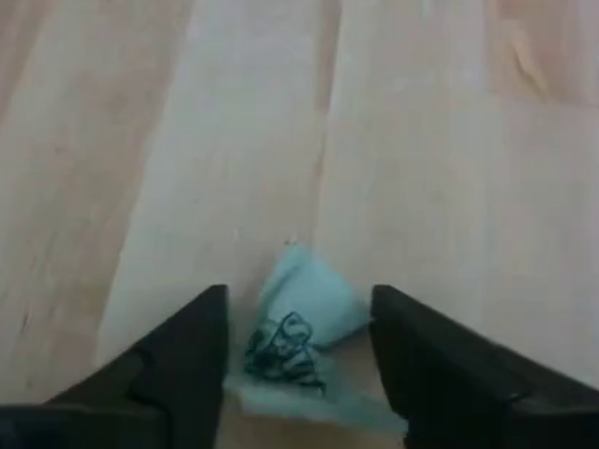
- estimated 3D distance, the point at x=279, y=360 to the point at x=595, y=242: 3.0 inches
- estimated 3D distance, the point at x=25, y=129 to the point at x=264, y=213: 2.5 inches
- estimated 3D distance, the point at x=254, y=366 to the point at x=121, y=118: 2.7 inches
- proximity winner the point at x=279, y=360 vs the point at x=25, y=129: the point at x=279, y=360
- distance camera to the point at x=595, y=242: 4.3 inches
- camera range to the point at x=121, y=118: 4.5 inches
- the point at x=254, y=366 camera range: 3.5 inches
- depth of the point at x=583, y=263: 4.2 inches
